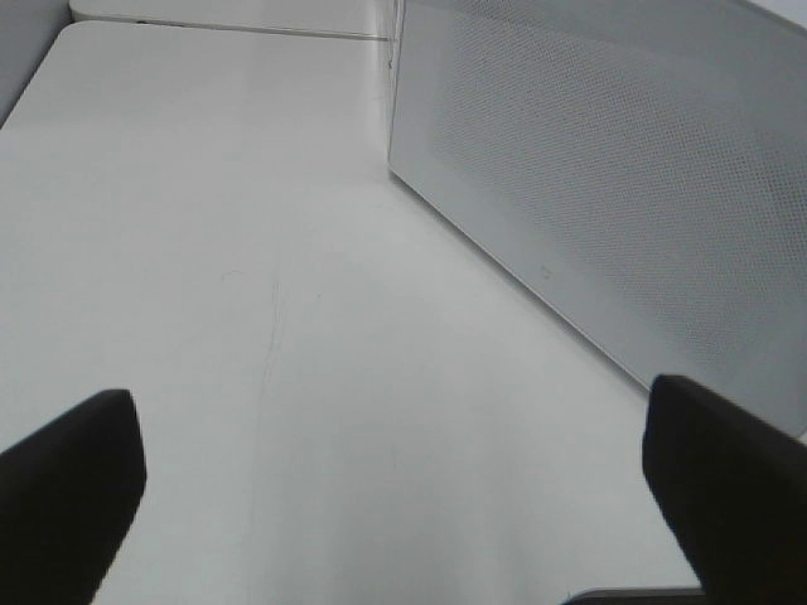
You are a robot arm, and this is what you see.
left or right from the gripper to the white microwave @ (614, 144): right
wrist image vertical delta from the gripper axis to the white microwave: up: 15 mm
the white microwave camera depth: 358 mm
